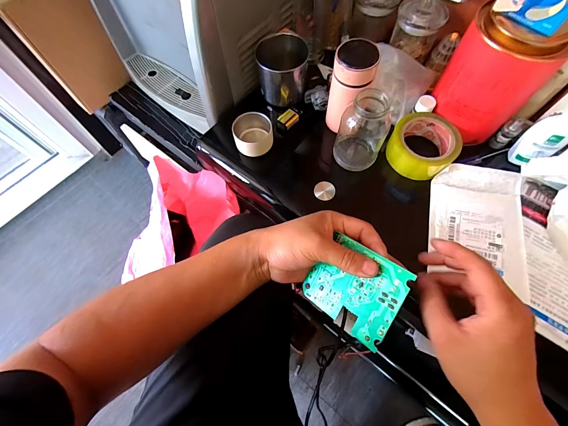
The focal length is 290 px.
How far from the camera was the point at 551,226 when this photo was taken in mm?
416

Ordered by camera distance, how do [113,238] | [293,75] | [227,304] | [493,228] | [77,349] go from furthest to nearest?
[113,238] → [293,75] → [493,228] → [227,304] → [77,349]

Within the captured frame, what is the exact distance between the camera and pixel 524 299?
0.376 metres

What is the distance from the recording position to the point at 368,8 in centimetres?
50.1

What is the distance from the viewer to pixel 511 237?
1.323 feet

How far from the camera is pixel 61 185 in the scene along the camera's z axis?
0.944 m

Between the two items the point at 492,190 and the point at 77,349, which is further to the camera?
the point at 492,190

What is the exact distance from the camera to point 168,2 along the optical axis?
46.7cm

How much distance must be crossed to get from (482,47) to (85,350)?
0.567 metres

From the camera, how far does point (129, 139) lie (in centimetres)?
78.4

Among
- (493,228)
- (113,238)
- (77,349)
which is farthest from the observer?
(113,238)

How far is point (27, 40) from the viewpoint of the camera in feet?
1.802

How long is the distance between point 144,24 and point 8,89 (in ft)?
1.456

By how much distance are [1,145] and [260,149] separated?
3.622ft

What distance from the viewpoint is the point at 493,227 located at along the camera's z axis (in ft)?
1.354

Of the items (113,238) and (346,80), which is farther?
(113,238)

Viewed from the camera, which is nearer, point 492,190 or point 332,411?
point 492,190

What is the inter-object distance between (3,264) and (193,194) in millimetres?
729

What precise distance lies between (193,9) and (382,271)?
40.8 centimetres

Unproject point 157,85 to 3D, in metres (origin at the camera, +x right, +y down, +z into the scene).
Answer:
(-0.264, -0.266, 0.595)

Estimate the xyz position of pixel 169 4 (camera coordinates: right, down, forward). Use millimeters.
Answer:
(-189, -343, 470)

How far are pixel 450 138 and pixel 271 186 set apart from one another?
630 mm

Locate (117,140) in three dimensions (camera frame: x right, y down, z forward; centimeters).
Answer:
(-53.9, -23.4, 92.4)
